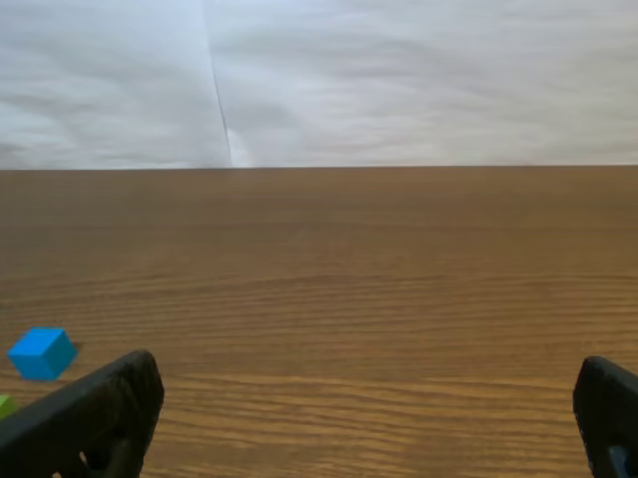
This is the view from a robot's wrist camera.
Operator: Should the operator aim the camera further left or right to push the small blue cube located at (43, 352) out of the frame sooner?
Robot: Right.
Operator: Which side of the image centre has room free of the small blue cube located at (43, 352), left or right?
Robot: Right.
